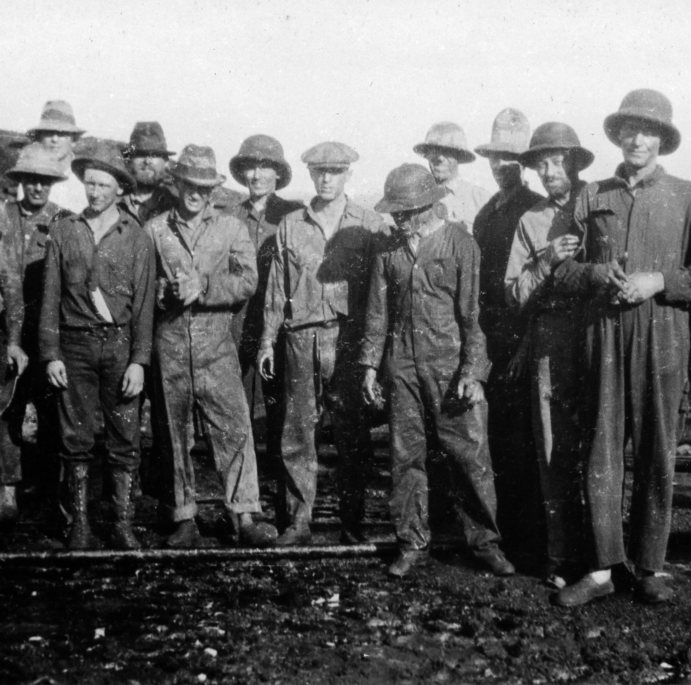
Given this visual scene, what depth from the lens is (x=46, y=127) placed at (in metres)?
6.54

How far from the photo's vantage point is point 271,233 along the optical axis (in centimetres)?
618

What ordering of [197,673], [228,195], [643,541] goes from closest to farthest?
[197,673] → [643,541] → [228,195]

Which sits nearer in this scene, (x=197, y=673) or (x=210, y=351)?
(x=197, y=673)

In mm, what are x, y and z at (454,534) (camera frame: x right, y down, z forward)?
(732, 1288, 5629)

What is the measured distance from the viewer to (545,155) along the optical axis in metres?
5.12

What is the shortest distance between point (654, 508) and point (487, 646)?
1.19m

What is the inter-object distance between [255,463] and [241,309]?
3.68 feet

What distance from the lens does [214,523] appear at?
5949mm

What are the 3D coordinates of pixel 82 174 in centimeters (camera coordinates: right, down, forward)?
(-172, -110, 548)

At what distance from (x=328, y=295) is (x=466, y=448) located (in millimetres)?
1402

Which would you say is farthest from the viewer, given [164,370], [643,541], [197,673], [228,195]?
[228,195]

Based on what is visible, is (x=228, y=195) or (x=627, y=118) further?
(x=228, y=195)

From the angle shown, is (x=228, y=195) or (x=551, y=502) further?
(x=228, y=195)

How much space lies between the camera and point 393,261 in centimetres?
518

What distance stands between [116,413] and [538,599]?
2.77 meters

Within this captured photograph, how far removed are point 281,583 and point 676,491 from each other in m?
3.97

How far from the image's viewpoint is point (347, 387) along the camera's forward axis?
18.2 ft

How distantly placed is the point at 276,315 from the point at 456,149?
1884 millimetres

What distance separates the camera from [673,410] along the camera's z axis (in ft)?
14.6

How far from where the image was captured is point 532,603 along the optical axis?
14.9 ft

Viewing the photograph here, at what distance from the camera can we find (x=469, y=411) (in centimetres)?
498

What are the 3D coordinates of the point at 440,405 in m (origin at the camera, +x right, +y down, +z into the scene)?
(0.57, 0.38, 5.01)
